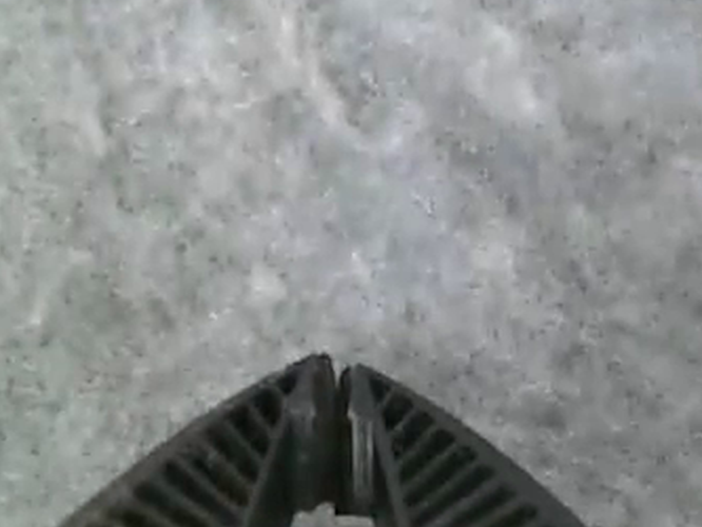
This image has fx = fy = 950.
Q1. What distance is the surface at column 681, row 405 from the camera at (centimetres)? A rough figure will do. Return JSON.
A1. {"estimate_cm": 15}

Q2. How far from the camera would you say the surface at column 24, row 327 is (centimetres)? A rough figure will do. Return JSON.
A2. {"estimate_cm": 13}

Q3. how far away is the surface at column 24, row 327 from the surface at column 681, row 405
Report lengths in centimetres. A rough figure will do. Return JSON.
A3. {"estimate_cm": 10}

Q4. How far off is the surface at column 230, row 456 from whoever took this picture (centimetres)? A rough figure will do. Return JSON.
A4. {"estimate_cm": 11}

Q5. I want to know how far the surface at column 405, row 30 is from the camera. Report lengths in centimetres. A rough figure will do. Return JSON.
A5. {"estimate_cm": 14}

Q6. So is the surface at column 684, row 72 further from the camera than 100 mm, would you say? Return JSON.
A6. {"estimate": true}

